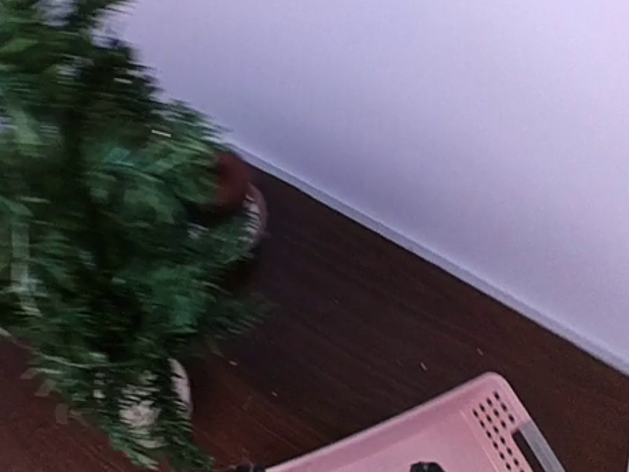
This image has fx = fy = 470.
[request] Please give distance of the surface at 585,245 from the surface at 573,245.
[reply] 1.7 centimeters
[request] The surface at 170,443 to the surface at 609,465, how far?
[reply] 55.1 centimeters
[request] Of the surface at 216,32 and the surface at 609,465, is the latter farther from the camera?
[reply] no
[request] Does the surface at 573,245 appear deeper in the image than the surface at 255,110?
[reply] no
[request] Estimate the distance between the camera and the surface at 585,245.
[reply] 54.0 centimeters
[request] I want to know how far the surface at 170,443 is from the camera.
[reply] 25.6 centimeters
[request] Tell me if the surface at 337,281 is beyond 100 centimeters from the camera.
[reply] no
